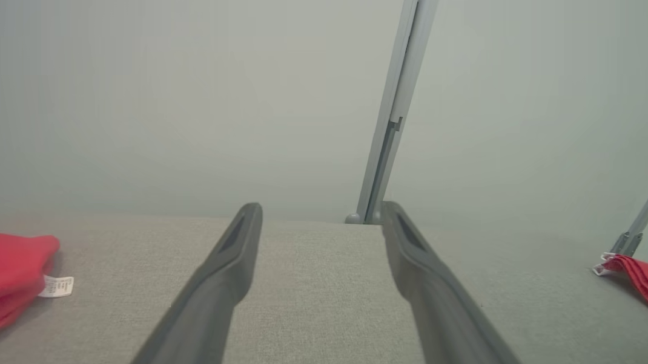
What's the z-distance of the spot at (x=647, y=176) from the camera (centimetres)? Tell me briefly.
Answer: In this image, the depth of the spot at (x=647, y=176) is roughly 89.9 centimeters.
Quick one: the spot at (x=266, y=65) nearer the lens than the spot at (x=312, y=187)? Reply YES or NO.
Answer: YES.
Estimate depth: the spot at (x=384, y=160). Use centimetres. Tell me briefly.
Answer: The distance between the lens and the spot at (x=384, y=160) is 74.8 centimeters.
